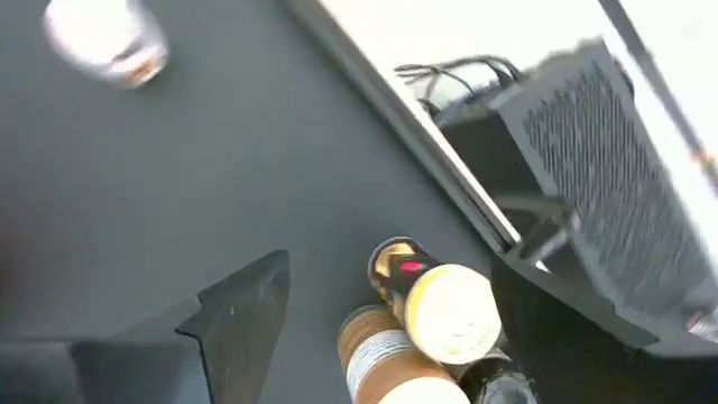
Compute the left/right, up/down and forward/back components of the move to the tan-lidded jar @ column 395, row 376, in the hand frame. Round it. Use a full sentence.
In the end effector's own frame, reaching the tan-lidded jar @ column 395, row 376 takes a move of 1 centimeter to the right, 10 centimeters down and 5 centimeters forward.
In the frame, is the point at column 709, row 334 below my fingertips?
Yes.
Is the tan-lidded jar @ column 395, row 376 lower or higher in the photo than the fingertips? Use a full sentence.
The tan-lidded jar @ column 395, row 376 is lower in the photo.
